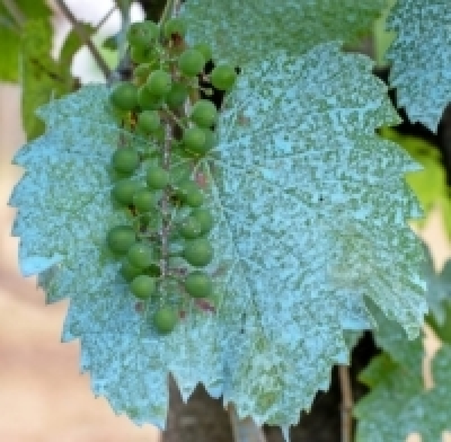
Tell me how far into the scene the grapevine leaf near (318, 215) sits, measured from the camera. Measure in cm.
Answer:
Roughly 44.4 cm
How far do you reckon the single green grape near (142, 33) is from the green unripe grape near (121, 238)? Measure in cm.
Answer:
Roughly 6.9 cm
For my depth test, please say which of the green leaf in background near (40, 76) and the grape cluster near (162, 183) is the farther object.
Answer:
The green leaf in background
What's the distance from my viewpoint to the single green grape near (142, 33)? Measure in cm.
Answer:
Roughly 44.2 cm
